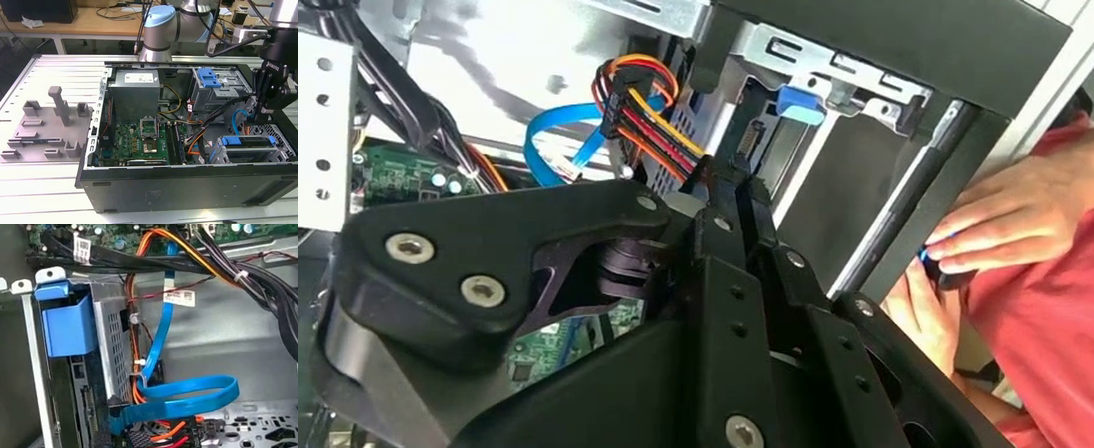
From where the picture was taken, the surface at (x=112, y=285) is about 9.6 inches away.
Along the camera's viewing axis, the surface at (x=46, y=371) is 7.9 inches out.
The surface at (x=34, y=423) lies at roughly 12.0 inches from the camera.
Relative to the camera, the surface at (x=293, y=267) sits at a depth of 12.3 inches.
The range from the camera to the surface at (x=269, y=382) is 13.3 inches.
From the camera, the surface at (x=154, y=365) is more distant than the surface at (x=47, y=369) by 2.9 inches.
